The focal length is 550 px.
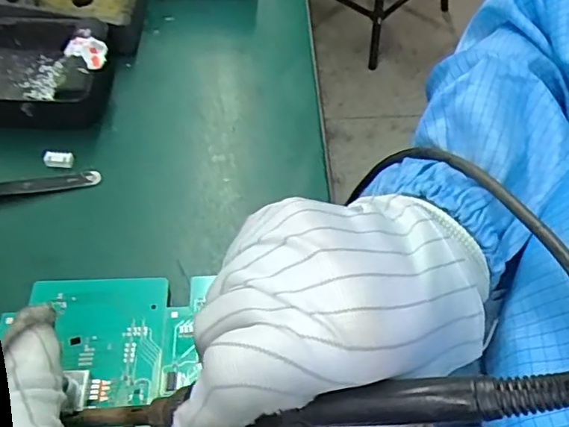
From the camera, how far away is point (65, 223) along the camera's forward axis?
313 mm

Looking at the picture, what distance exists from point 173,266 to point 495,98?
0.605 ft

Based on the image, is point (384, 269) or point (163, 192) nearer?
point (384, 269)

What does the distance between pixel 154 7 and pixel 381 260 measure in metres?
0.337

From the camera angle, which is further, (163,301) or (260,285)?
(163,301)

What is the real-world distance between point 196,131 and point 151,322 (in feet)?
0.470

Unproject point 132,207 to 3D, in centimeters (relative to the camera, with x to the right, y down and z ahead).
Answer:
(-9.1, -0.3, 32.7)

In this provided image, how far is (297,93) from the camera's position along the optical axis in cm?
38.5

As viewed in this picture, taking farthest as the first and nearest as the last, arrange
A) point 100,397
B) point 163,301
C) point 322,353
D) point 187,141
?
1. point 187,141
2. point 163,301
3. point 100,397
4. point 322,353

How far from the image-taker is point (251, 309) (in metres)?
0.174

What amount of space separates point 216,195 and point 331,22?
1463 mm

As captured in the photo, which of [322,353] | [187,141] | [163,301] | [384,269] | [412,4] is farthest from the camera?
[412,4]

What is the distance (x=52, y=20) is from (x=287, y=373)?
13.07 inches

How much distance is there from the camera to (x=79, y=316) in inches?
10.86

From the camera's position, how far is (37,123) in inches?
13.95

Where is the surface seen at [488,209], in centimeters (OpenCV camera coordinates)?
(8.6, -0.2, 23.0)

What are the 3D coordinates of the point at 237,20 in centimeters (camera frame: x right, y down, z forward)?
(-3.8, -15.6, 44.0)

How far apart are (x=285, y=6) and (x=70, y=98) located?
8.10 inches

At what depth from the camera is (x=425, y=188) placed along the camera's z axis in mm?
235

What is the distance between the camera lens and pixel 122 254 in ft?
0.992

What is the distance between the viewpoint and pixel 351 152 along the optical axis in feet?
4.361

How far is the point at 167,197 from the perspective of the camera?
1.087ft

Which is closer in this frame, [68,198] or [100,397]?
[100,397]
